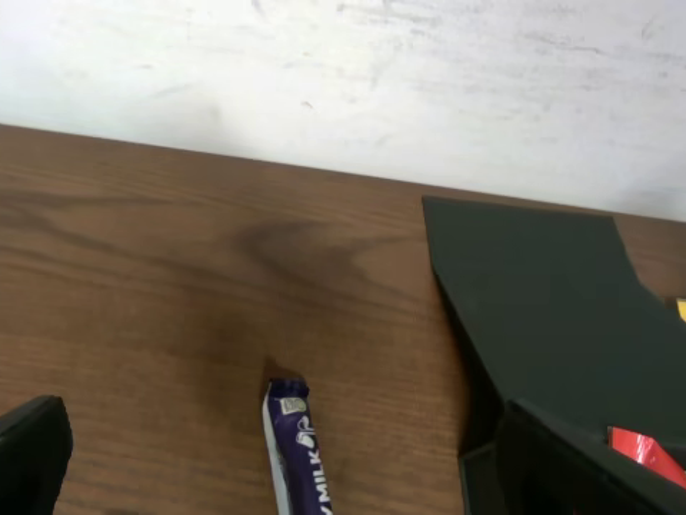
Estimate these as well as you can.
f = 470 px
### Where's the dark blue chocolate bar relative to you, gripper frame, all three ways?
0.5 inches right, 7.1 inches down, 5.1 inches forward.

